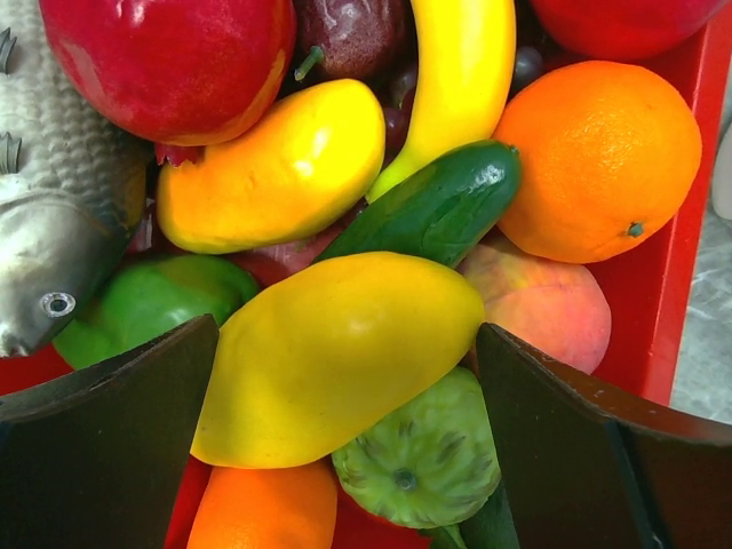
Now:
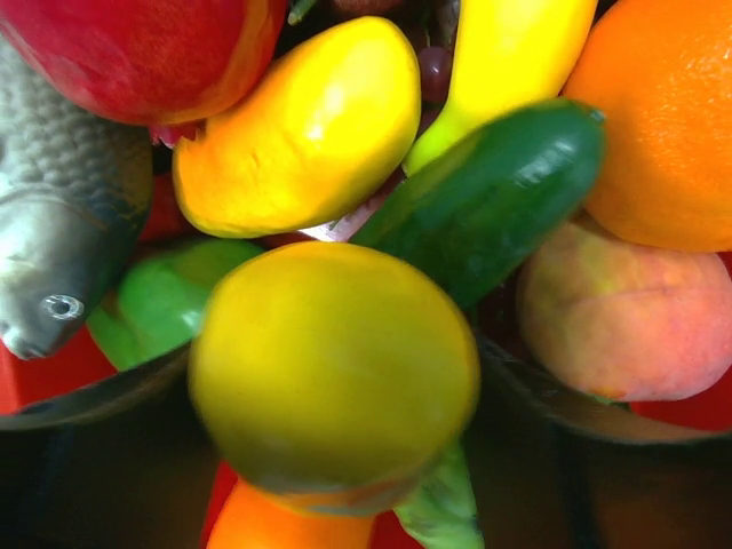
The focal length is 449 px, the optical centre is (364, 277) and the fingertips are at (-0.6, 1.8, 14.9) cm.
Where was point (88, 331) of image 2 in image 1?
[52, 340]
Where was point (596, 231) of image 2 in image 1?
[508, 251]
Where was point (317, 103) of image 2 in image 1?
[311, 138]
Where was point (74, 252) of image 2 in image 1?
[79, 252]
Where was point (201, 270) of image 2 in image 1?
[187, 275]
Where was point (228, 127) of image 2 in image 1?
[227, 155]
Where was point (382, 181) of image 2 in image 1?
[349, 207]
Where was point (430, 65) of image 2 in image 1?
[388, 121]
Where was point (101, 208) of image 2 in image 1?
[106, 216]
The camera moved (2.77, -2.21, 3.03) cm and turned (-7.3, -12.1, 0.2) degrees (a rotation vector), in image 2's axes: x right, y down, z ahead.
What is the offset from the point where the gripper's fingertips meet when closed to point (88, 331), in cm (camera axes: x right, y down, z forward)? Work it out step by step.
Same point in image 1: (52, 340)
Lens distortion: small
Without the rotation = (52, 340) rotated by (7.3, 12.1, -0.2) degrees = (178, 279)
Disparity in x = 178 − 88 = 90 px
Pixels from centre = 178 − 364 = -186 px
Depth = (focal length × move right − pixels from centre × move ahead) ÷ disparity = (449 × 2.77 − (-186) × 3.03) ÷ 90 = (1243.73 − (-563.58)) ÷ 90 = 1807.31 ÷ 90 = 20.1 cm
Right of the camera = (x − centre x) × depth ÷ focal length = (88 − 364) × 20.1 ÷ 449 = -12.4 cm
Down from the camera = (y − centre y) × depth ÷ focal length = (331 − 277) × 20.1 ÷ 449 = 2.4 cm
From the fingertips = (right, down, depth) − fingertips = (-12.4, 2.4, 20.1) − (-0.6, 1.8, 14.9) = (-11.8, 0.6, 5.2) cm
Between the fingers? no
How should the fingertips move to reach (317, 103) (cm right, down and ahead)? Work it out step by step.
Same point in image 1: (311, 138)
Lens distortion: small
Without the rotation = (311, 138) rotated by (7.3, 12.1, -0.2) degrees = (405, 73)
Disparity in x = 405 − 317 = 88 px
Pixels from centre = 405 − 364 = 41 px
Depth = (focal length × move right − pixels from centre × move ahead) ÷ disparity = (449 × 2.77 − 41 × 3.03) ÷ 88 = (1243.73 − 124.23) ÷ 88 = 1119.5 ÷ 88 = 12.7 cm
Right of the camera = (x − centre x) × depth ÷ focal length = (317 − 364) × 12.7 ÷ 449 = -1.3 cm
Down from the camera = (y − centre y) × depth ÷ focal length = (103 − 277) × 12.7 ÷ 449 = -4.9 cm
From the fingertips = (right, down, depth) − fingertips = (-1.3, -4.9, 12.7) − (-0.6, 1.8, 14.9) = (-0.7, -6.7, -2.2) cm
Between the fingers? no
